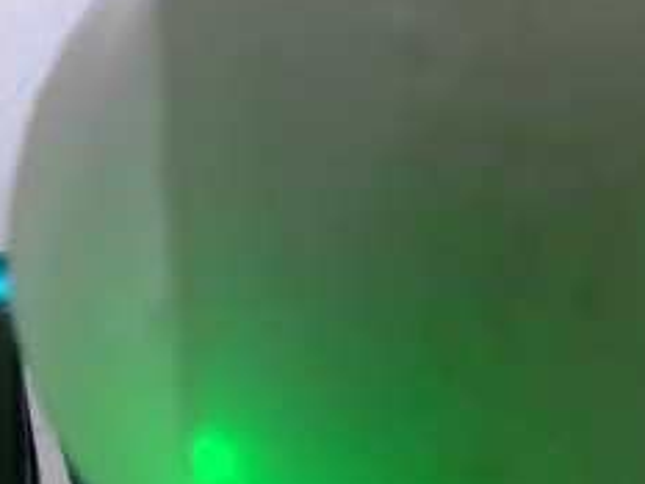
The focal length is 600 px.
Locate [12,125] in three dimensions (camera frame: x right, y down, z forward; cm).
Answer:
(-11.7, -4.4, 21.3)

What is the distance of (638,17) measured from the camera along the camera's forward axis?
0.767 feet

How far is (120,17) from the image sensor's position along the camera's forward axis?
21.7 cm

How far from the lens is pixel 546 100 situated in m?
0.23

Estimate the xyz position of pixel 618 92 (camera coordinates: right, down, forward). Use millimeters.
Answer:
(106, -55, 229)

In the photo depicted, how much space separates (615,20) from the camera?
0.764 feet

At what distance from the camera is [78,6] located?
0.22m

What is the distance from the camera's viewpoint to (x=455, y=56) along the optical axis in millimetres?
224

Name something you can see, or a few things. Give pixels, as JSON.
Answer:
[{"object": "frosted translucent cap", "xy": [438, 239]}]

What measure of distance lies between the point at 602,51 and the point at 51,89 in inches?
8.10

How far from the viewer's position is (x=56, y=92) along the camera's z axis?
0.696 feet

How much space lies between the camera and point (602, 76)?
230 mm
